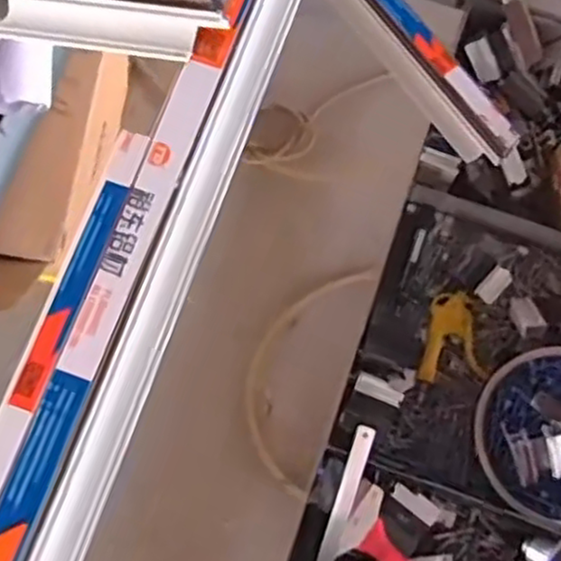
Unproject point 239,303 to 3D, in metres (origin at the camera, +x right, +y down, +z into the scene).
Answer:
(-0.086, 0.047, 1.523)

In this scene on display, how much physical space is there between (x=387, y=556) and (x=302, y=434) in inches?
20.79

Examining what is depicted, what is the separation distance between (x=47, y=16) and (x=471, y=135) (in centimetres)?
56.2

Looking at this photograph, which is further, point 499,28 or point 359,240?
point 359,240

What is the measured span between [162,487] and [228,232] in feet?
1.72

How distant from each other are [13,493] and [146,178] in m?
0.21

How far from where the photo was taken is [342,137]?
1.46 m

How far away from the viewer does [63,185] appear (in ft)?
4.36

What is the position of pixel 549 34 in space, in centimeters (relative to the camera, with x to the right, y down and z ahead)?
(37.7, -34.4, 96.5)

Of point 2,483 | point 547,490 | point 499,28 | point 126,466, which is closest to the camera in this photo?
point 2,483

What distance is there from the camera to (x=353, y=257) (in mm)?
1511

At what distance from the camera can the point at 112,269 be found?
466mm

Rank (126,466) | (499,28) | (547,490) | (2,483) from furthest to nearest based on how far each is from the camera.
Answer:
(126,466)
(499,28)
(547,490)
(2,483)

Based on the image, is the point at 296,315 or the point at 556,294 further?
the point at 296,315

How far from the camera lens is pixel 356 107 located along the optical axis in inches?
56.71

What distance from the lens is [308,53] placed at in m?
1.38

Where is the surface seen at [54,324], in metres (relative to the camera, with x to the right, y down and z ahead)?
(-0.143, 0.027, 0.456)

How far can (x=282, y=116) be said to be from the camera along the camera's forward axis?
1.51 meters

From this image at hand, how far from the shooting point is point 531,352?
0.89m

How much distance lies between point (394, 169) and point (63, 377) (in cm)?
111.6

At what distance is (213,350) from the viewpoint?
1.51 m

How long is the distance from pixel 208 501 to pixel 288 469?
19.2 cm

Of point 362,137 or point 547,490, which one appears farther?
point 362,137
